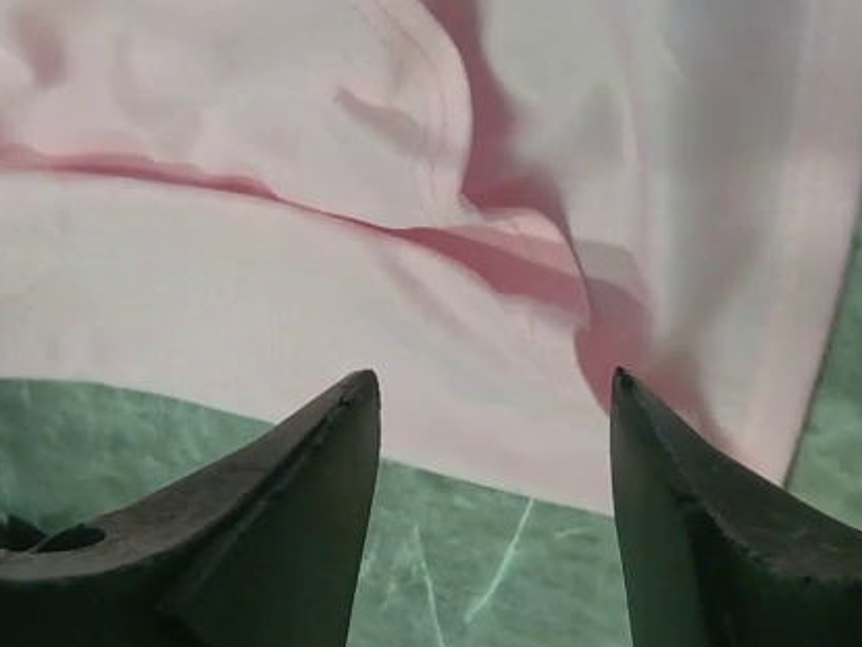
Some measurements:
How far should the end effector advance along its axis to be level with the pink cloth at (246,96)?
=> About 12.9 centimetres
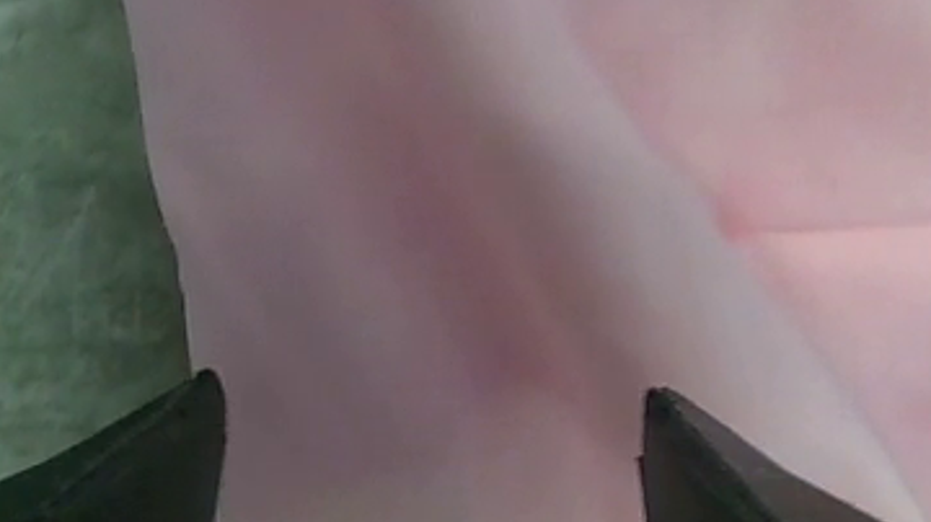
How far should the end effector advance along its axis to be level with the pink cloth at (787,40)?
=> About 7.4 centimetres
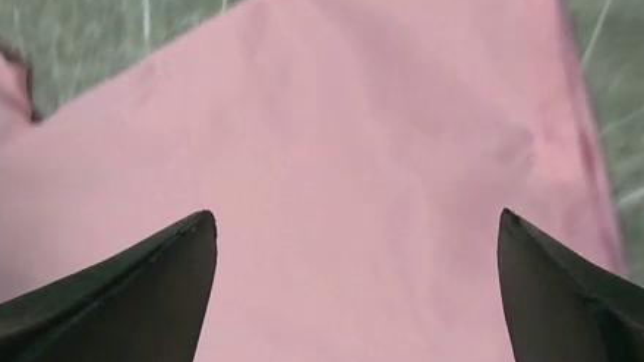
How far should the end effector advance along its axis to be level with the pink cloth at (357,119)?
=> About 12.2 centimetres
